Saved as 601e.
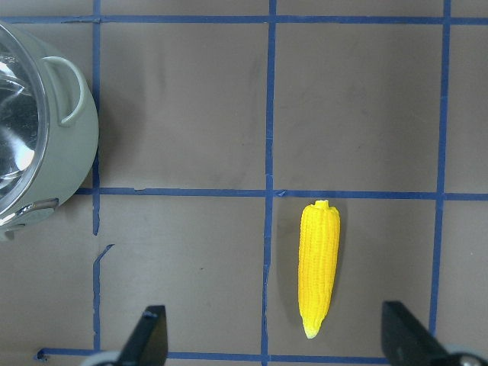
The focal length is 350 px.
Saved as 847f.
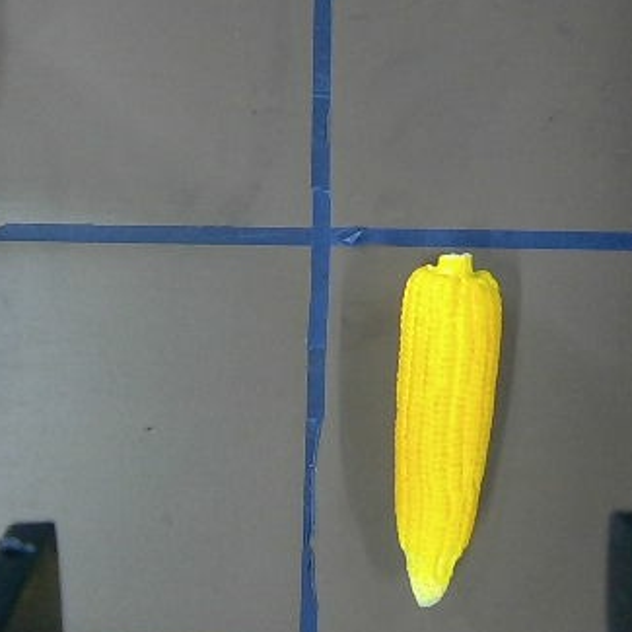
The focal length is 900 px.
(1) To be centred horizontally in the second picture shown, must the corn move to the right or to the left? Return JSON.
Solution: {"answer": "left"}
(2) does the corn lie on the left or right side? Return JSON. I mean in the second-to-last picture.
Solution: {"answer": "right"}
